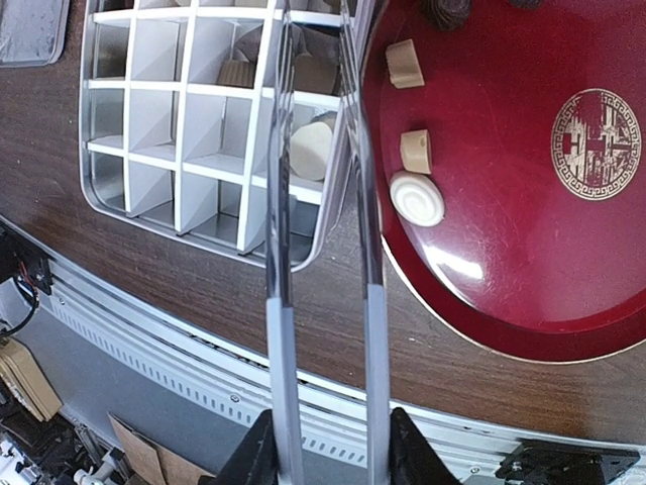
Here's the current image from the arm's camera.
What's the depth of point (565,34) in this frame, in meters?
0.141m.
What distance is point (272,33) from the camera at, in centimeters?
14.2cm.
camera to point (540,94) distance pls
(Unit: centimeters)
16.1cm.
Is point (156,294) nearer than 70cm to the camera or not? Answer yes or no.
Yes.
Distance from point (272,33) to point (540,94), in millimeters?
152mm.
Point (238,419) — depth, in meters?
0.351m.
